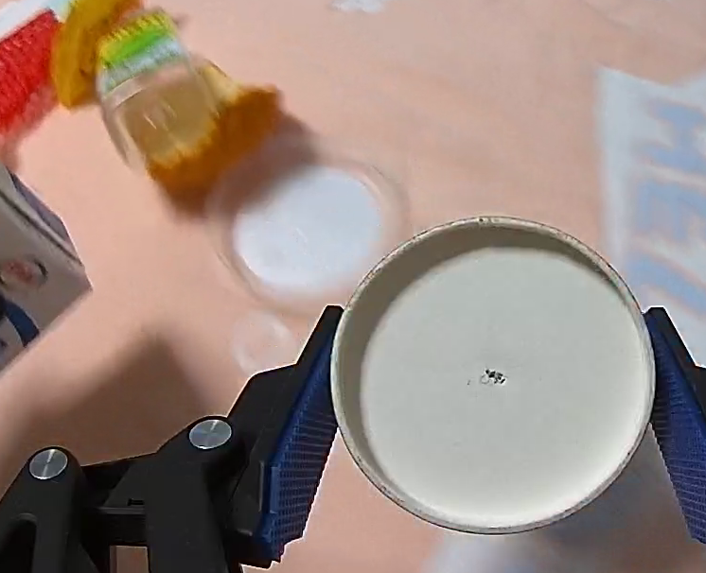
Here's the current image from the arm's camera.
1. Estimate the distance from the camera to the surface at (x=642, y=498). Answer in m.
Approximately 0.207 metres
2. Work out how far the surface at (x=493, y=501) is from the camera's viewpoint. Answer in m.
Approximately 0.081 metres
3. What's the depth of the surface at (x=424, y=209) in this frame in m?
Approximately 0.290 metres
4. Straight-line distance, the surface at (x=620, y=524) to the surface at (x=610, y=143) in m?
Approximately 0.207 metres
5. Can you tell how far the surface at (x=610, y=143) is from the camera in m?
Approximately 0.297 metres
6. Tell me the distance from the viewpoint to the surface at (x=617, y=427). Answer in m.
Approximately 0.080 metres
